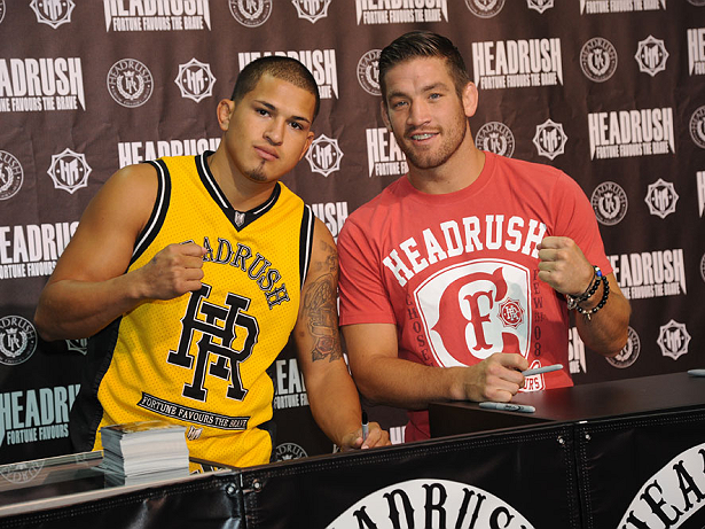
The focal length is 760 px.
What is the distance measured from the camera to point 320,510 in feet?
4.51

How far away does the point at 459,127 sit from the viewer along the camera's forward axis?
8.27ft

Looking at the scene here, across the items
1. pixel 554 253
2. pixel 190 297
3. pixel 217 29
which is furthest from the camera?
pixel 217 29

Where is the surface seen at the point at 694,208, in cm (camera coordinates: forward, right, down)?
(360, 161, -27)

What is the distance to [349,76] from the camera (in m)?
3.29

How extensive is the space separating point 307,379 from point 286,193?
2.11ft

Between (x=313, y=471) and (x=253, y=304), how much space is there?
3.45 ft

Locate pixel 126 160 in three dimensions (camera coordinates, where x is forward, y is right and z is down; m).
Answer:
(3.05, -0.91, -0.42)

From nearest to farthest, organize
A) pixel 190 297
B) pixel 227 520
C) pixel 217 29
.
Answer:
1. pixel 227 520
2. pixel 190 297
3. pixel 217 29

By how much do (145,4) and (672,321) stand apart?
2739 mm

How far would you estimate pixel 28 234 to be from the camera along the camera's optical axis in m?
2.95

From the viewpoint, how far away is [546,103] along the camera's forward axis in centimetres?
348

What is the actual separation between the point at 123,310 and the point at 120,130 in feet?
4.00

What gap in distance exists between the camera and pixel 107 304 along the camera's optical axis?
6.73ft

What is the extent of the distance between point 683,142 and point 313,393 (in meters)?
2.27

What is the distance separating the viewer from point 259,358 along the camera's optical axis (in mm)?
2394

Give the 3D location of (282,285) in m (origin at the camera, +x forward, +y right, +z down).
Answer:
(2.43, -0.22, 0.07)

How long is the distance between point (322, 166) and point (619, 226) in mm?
1415

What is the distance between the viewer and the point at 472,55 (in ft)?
11.2

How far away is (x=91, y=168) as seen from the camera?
3011mm

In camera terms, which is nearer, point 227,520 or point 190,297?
point 227,520

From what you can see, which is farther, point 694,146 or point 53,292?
point 694,146
